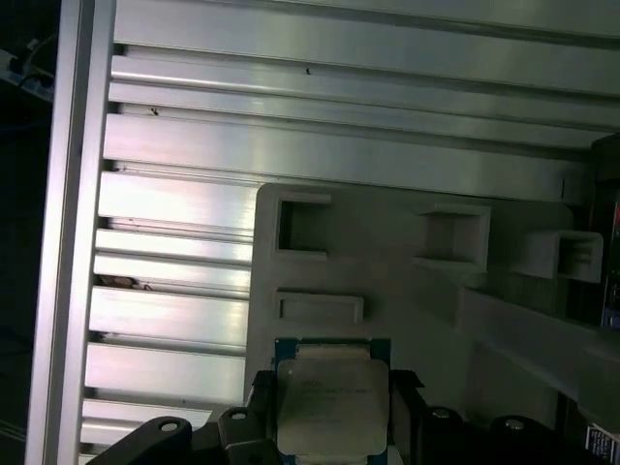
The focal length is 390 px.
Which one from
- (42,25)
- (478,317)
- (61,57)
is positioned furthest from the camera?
(42,25)

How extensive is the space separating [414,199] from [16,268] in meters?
1.219

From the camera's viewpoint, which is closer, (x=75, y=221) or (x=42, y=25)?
(x=75, y=221)

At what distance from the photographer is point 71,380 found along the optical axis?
0.264 metres

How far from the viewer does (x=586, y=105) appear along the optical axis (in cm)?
26.5

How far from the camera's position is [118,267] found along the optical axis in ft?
0.869

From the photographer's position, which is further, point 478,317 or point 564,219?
point 564,219

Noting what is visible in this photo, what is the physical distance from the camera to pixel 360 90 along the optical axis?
263 mm

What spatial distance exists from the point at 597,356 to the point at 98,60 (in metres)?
0.320

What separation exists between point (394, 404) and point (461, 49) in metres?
0.239

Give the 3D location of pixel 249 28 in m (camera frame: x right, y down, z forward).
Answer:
(-0.040, -0.144, 0.261)

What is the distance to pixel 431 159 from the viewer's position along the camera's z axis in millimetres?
263

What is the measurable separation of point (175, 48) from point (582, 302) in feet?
1.062

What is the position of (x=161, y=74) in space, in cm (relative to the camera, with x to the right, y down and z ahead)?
(-10.1, -11.3, 26.2)

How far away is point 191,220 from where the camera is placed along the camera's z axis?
0.864 ft

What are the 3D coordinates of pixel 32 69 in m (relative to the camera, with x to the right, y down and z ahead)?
(-0.755, -0.462, 1.037)

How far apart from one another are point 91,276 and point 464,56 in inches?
11.80

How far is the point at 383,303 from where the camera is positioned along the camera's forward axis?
0.851ft

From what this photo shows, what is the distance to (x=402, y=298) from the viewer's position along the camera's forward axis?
0.852ft

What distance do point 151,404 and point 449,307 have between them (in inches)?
8.59

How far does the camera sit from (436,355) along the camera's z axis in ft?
0.857

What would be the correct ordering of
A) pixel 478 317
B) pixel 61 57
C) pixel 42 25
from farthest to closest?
pixel 42 25 → pixel 61 57 → pixel 478 317

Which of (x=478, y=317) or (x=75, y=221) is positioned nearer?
(x=478, y=317)
